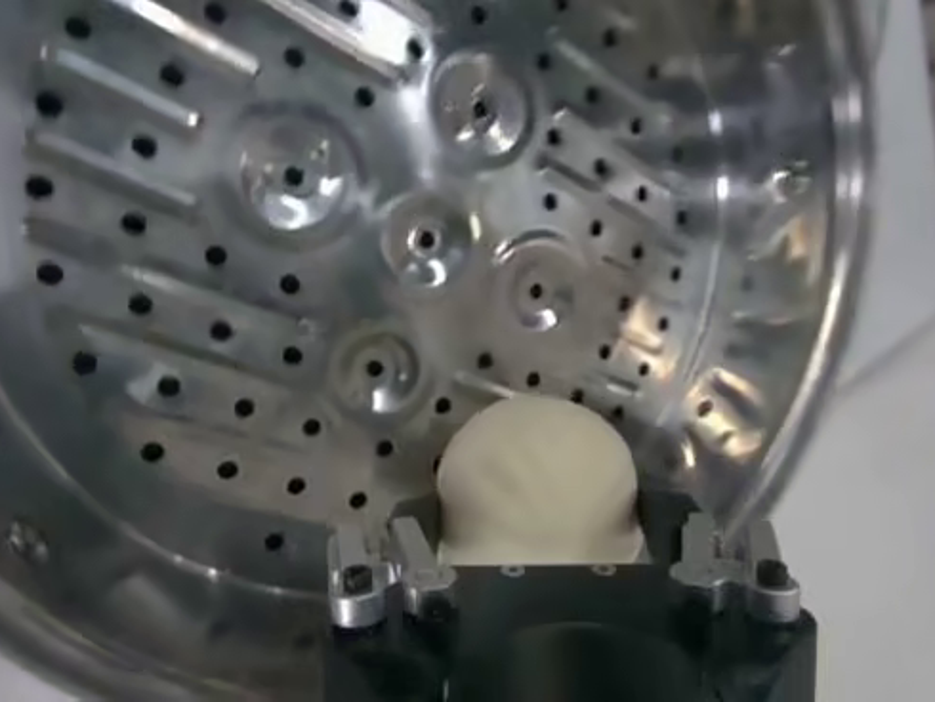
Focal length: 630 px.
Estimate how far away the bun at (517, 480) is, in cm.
22.8
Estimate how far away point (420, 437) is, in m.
0.25
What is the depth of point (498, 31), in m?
0.23
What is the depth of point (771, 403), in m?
0.25
